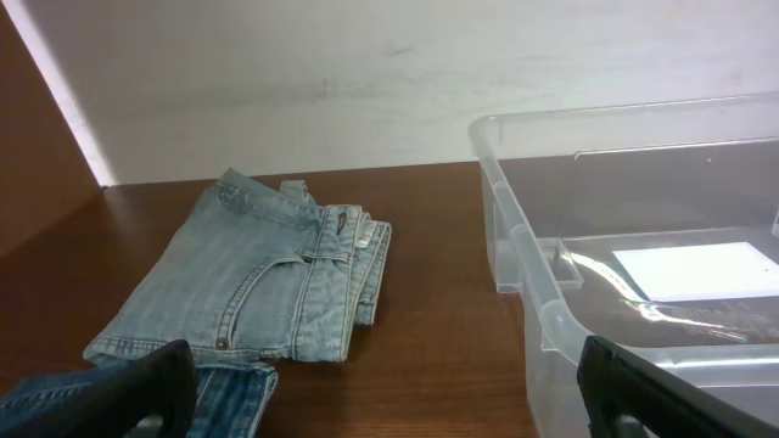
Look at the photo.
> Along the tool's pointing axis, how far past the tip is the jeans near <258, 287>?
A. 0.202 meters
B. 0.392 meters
A.
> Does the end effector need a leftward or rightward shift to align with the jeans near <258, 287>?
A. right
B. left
B.
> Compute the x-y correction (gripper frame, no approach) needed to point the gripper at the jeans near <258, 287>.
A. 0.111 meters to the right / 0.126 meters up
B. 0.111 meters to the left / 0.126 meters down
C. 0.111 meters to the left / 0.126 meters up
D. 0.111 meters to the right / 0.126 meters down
B.
